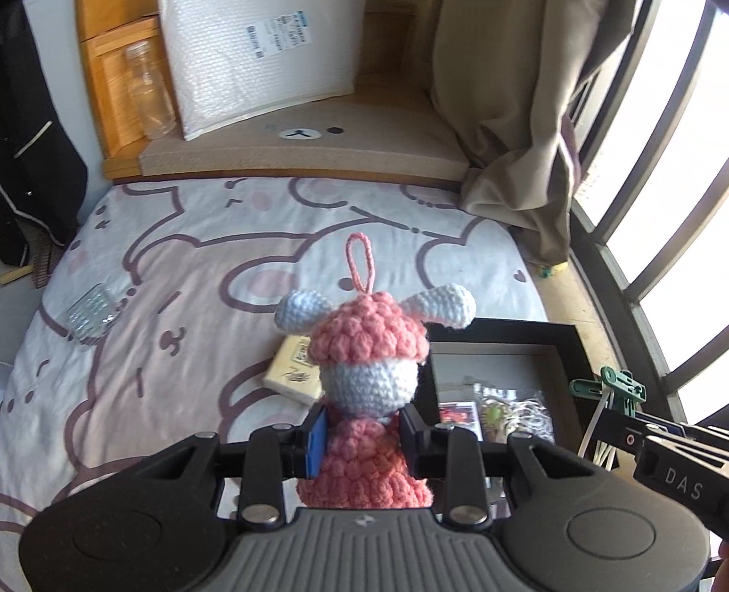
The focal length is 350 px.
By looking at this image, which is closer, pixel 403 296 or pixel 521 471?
pixel 521 471

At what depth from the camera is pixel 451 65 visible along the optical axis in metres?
0.59

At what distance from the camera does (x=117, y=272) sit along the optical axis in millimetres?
390

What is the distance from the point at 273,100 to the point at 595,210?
0.66m

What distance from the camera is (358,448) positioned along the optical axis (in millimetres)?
125

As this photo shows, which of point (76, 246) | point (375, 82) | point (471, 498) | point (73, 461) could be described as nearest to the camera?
point (471, 498)

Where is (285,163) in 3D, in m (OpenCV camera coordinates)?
(-0.124, -0.214, 0.528)

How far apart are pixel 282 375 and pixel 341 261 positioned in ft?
0.61

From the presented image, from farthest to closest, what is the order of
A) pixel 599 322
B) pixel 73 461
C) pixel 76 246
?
pixel 599 322, pixel 76 246, pixel 73 461

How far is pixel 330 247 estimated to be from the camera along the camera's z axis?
462 millimetres

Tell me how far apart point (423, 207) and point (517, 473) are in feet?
1.71

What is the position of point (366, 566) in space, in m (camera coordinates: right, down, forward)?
(0.000, 0.043, 0.044)

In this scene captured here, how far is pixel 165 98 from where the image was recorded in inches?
18.49

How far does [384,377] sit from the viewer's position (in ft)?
0.43

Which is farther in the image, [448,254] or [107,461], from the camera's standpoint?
[448,254]

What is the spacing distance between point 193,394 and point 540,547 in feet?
1.11

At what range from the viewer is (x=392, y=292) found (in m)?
0.43

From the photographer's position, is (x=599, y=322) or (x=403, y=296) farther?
(x=599, y=322)

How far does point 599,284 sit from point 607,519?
0.55 metres

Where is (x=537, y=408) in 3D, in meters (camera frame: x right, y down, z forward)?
(0.186, 0.116, 0.332)

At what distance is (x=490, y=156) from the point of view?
59.5 centimetres

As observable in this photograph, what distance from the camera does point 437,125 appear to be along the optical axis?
2.093 feet

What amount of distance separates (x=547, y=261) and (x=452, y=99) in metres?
0.37
